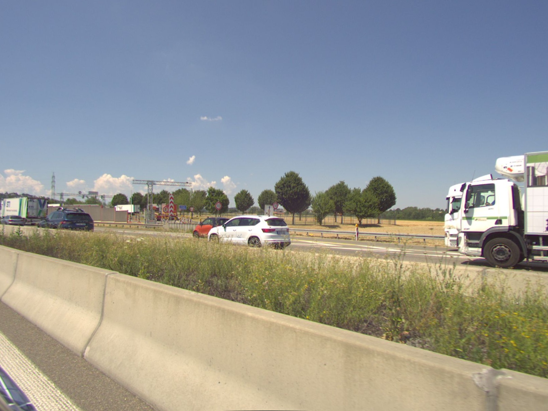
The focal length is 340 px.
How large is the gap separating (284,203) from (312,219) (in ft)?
20.9

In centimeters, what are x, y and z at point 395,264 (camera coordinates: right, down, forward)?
(406, 192, 1146)

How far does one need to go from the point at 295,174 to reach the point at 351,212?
1528 cm

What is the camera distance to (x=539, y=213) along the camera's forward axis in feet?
35.5

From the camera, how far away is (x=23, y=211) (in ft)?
160

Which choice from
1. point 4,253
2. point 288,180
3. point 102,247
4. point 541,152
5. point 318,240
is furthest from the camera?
point 288,180

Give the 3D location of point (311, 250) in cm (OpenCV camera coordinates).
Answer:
(188, 217, 1710)

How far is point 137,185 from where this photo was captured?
161ft

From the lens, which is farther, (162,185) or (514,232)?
(162,185)

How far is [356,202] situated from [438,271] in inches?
2441

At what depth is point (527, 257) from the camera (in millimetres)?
10847

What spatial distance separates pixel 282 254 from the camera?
1452 cm

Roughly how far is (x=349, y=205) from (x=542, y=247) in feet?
205

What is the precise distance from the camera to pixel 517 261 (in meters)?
11.0

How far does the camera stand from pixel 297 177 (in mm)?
67471

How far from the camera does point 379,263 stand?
1169cm

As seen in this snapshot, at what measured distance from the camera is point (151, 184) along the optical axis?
4993 centimetres

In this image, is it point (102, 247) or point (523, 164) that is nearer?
point (102, 247)

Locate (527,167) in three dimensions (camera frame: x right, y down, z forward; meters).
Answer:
(8.24, -1.20, 11.24)

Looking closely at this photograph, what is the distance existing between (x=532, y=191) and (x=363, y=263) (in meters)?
5.70

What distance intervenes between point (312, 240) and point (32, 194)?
5570cm

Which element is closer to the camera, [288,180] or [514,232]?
[514,232]

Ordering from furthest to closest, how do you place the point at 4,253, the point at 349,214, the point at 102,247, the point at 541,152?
the point at 349,214 → the point at 541,152 → the point at 102,247 → the point at 4,253
